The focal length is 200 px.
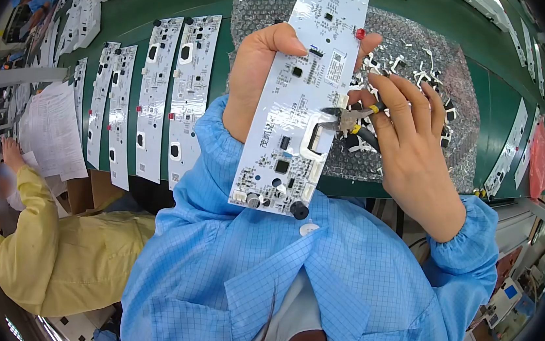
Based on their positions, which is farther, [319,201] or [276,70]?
[319,201]

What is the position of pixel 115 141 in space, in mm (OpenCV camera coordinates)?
(-363, -66, 355)

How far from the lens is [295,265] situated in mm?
143

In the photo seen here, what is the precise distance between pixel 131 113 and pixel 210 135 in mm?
297

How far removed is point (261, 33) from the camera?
5.12 inches

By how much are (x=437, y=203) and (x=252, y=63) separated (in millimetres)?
211

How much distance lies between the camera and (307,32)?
0.468ft

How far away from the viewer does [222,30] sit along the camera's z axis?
269mm

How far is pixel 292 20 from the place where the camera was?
136 millimetres

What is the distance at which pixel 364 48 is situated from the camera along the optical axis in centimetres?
15.2

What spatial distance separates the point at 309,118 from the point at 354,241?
0.13m

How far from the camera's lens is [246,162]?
161 millimetres

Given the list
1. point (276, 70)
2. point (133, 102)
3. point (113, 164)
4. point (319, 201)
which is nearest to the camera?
point (276, 70)

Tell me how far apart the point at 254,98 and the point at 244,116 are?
0.058 feet

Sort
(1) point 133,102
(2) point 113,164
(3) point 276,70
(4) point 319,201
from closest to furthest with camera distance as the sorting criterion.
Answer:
(3) point 276,70, (4) point 319,201, (1) point 133,102, (2) point 113,164

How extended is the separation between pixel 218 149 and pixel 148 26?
1.116ft

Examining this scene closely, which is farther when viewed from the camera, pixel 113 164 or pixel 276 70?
pixel 113 164

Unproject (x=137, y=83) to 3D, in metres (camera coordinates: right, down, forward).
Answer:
(-0.272, -0.175, 0.311)

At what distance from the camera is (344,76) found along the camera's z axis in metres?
0.16

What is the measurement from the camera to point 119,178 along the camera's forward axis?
0.38 meters

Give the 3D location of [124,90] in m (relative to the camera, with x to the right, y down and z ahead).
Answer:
(-0.318, -0.171, 0.318)

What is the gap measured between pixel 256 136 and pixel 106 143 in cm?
44.3

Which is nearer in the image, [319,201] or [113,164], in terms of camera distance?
[319,201]
